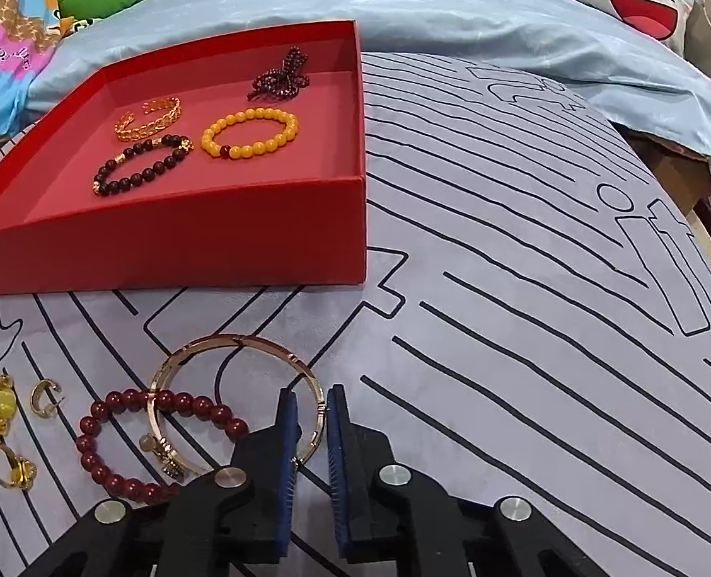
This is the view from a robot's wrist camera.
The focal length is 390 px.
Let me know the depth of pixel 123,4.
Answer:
Roughly 70.1 cm.
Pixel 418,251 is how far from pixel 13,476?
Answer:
Roughly 20.1 cm.
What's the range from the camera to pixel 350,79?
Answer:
Roughly 28.6 cm.
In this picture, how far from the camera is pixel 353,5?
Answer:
Roughly 37.6 cm.
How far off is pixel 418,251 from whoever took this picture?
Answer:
Roughly 16.7 cm.
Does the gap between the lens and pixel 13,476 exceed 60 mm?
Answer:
Yes.
